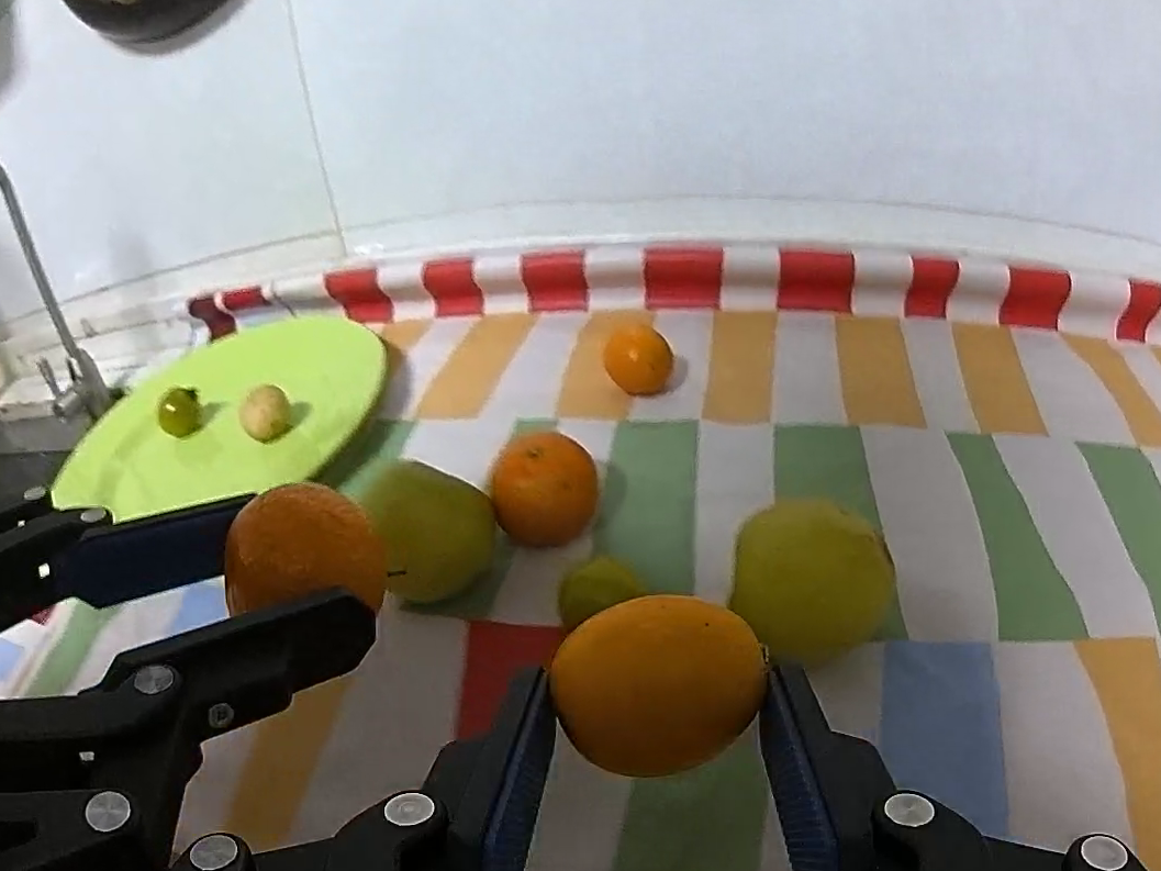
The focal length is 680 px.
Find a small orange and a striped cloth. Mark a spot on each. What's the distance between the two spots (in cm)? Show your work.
Small orange: pixel (546, 480), depth ≈ 23.2 cm
Striped cloth: pixel (1143, 628), depth ≈ 19.7 cm
Gap across the image ≈ 22.2 cm
Depth gap = 23.2 − 19.7 = 3.5 cm
Straight-line distance = √(gap across the image² + depth gap²) = √(22.2² + 3.5²) = 22.5 cm
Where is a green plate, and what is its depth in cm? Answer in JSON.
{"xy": [131, 470], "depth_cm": 30.3}
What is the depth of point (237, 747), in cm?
18.5
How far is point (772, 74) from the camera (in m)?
0.304
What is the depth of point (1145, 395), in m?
0.302
